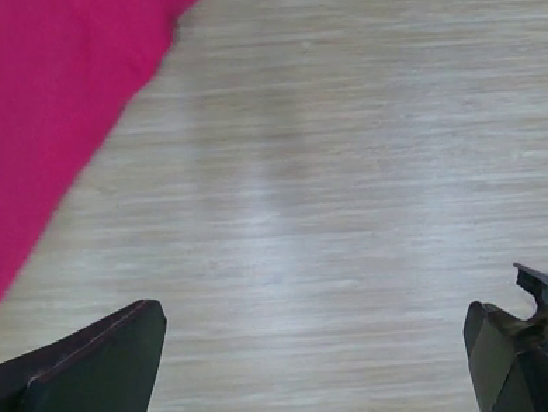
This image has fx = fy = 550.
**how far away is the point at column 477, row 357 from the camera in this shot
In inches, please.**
Close to 5.4 inches.

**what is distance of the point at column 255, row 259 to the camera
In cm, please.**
The camera is 30.9 centimetres from the point at column 255, row 259.

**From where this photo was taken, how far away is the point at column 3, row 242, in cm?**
That's 31.1 centimetres.

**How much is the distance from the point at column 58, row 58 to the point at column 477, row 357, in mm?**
243 millimetres or so.

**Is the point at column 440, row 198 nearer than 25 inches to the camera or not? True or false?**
true

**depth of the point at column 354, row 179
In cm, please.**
It's 29.6 centimetres away.

